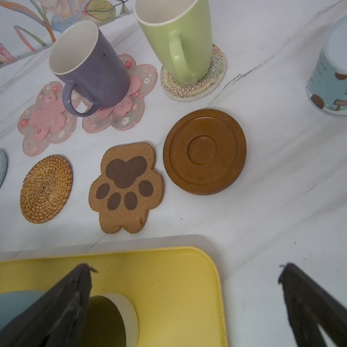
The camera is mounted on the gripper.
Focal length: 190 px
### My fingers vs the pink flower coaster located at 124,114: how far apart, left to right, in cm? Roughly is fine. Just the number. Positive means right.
-9

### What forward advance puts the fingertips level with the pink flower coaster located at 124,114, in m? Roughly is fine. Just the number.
0.26

